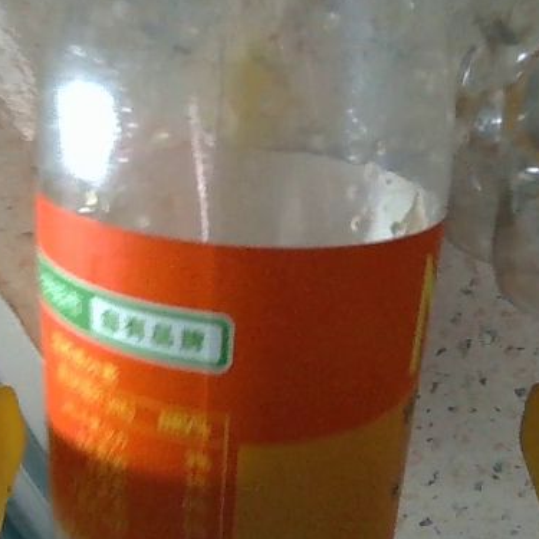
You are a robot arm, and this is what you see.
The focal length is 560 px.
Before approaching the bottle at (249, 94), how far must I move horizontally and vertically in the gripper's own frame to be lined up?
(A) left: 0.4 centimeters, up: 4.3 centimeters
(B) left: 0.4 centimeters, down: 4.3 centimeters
A
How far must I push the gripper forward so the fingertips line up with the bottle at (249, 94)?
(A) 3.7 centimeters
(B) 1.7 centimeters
A
